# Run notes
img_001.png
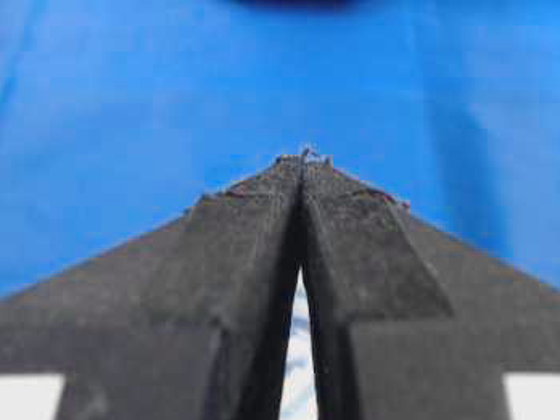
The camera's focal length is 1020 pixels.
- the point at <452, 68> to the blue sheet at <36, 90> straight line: 28 cm
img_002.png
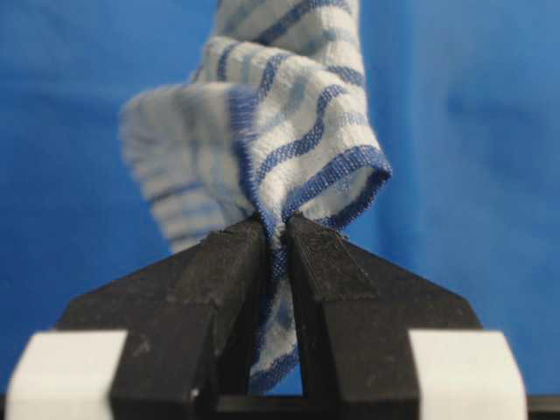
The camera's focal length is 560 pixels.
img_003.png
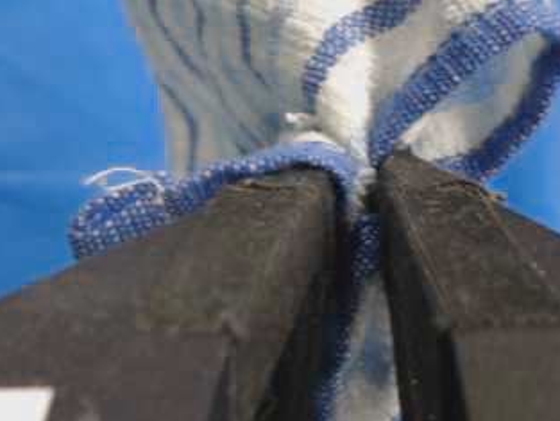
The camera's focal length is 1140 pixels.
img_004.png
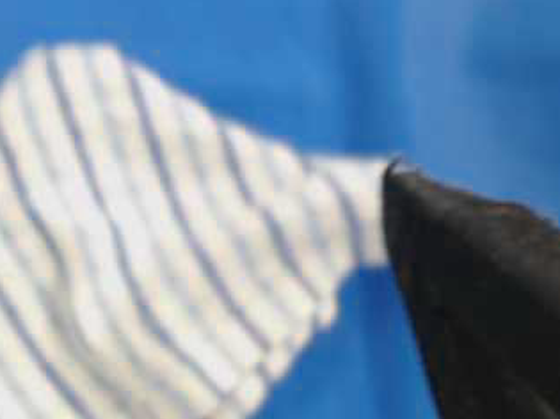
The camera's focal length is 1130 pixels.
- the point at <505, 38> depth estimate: 49 cm
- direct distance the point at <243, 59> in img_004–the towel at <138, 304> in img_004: 12 cm
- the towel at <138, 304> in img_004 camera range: 42 cm
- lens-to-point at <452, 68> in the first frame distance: 70 cm
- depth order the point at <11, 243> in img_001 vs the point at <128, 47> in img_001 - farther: the point at <128, 47> in img_001
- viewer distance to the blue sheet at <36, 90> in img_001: 67 cm
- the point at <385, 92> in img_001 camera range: 68 cm
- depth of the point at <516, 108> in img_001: 67 cm
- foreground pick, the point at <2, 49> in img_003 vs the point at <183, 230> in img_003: the point at <183, 230> in img_003
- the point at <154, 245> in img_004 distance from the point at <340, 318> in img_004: 8 cm
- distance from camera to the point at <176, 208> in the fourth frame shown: 44 cm
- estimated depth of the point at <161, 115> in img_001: 66 cm
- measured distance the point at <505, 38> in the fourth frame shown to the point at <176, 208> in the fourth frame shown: 16 cm
